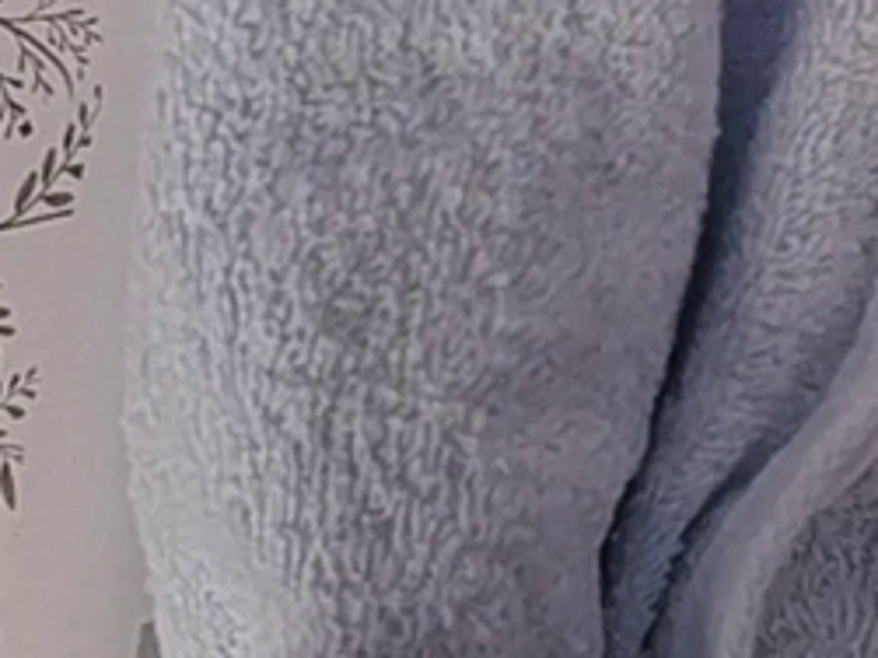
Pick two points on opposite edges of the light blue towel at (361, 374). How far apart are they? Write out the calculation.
Physical size ≈ 5.3 cm
Opposite edges: (130, 376), (662, 373)
Size in pixels = √((662 − 130)² + (376 − 373)²) = 532 px
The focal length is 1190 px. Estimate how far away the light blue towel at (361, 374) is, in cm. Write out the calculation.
Distance = focal length × physical size ÷ size in pixels = 1190 × 5.3 ÷ 532 = 11.9 cm
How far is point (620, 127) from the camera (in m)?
0.11
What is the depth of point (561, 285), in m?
0.11
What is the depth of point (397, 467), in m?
0.10
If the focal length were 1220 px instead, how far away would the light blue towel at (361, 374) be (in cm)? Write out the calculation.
Distance = focal length × physical size ÷ size in pixels = 1220 × 5.3 ÷ 532 = 12.2 cm
